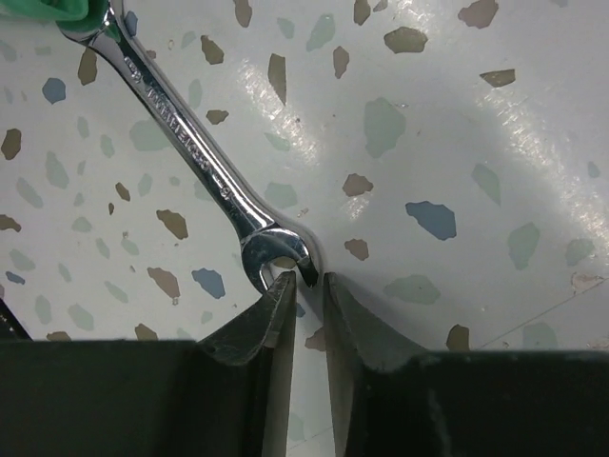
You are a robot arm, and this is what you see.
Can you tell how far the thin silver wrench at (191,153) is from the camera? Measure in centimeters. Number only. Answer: 16
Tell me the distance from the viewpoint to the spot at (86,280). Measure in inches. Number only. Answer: 8
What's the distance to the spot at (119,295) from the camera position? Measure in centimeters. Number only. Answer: 20
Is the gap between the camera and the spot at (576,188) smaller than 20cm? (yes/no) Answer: yes
